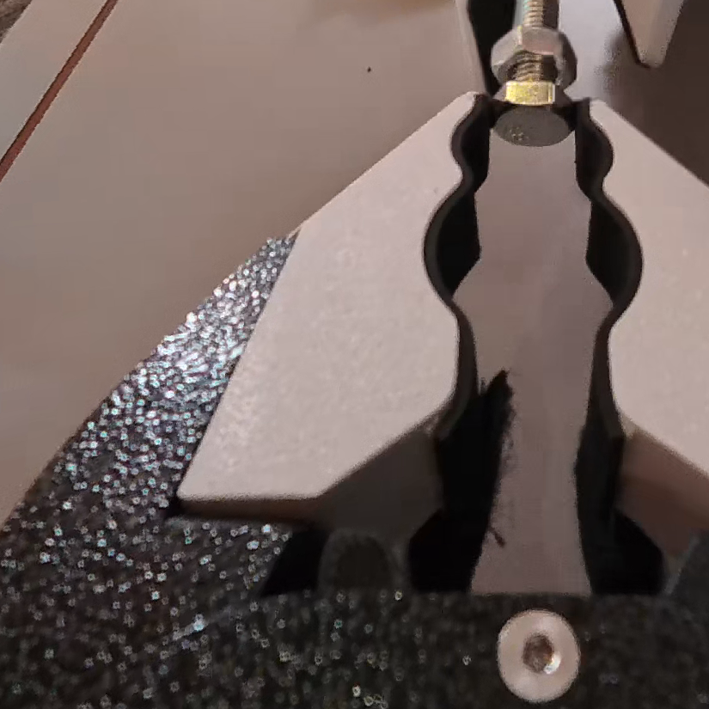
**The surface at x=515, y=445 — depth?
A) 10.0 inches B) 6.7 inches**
B

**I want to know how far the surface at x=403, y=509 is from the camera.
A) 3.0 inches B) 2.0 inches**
A

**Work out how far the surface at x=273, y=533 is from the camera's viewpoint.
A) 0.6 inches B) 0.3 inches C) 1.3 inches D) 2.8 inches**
D

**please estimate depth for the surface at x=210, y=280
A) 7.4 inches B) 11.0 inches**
B

